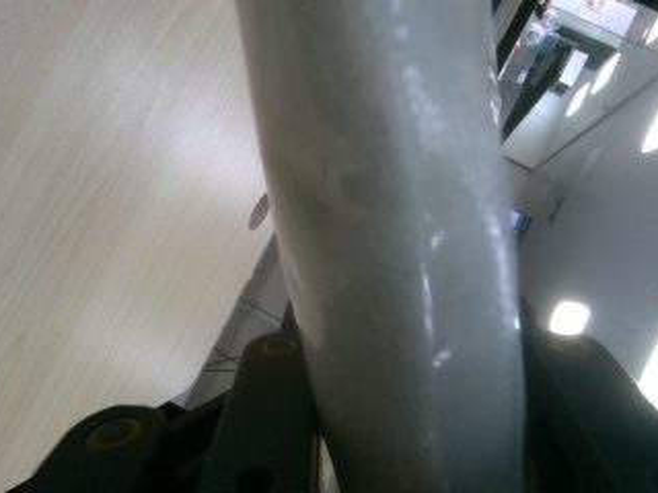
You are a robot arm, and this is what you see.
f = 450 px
nearer the camera, the spot at pixel (628, 83) or the spot at pixel (83, 33): The spot at pixel (83, 33)
nearer the camera, the spot at pixel (527, 442) or the spot at pixel (165, 344): The spot at pixel (527, 442)
nearer the camera, the spot at pixel (167, 442) or the spot at pixel (77, 276): The spot at pixel (167, 442)
camera range to the spot at pixel (116, 261): 307 mm
